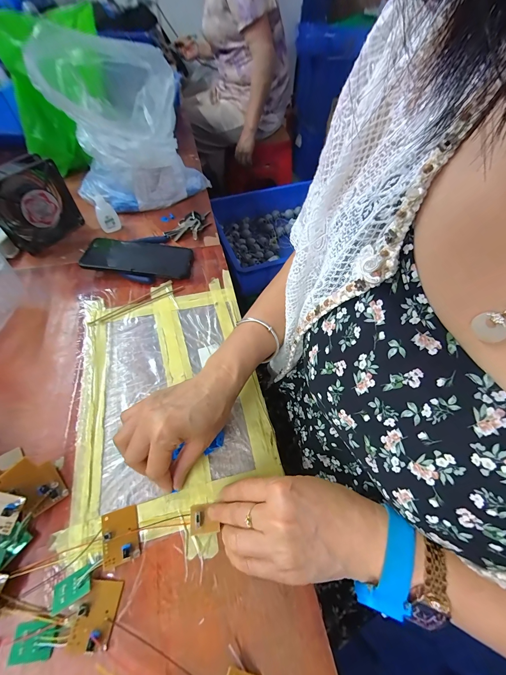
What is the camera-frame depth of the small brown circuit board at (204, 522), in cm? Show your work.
Edge pixels: (204, 504), (204, 534)
Real size across the line of sight ≈ 2.9 cm
Size in pixels = 534 − 504 = 30 px
Focal length ≈ 270 px
Depth = focal length × real size ÷ size in pixels = 270 × 2.9 ÷ 30 = 26.1 cm
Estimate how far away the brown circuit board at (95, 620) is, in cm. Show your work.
Edge pixels: (104, 578), (84, 652)
Real size across the line of sight ≈ 6.5 cm
Size in pixels = √((104 − 84)² + (652 − 578)²) = 77 px
Depth = focal length × real size ÷ size in pixels = 270 × 6.5 ÷ 77 = 22.8 cm
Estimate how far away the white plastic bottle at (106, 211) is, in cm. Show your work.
Edge pixels: (96, 195), (115, 232)
Real size across the line of sight ≈ 7.8 cm
Size in pixels = √((115 − 96)² + (232 − 195)²) = 42 px
Depth = focal length × real size ÷ size in pixels = 270 × 7.8 ÷ 42 = 50.1 cm
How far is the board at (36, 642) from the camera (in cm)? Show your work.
Edge pixels: (8, 665), (57, 626)
Real size across the line of sight ≈ 5.1 cm
Size in pixels = √((57 − 8)² + (665 − 626)²) = 63 px
Depth = focal length × real size ÷ size in pixels = 270 × 5.1 ÷ 63 = 21.9 cm
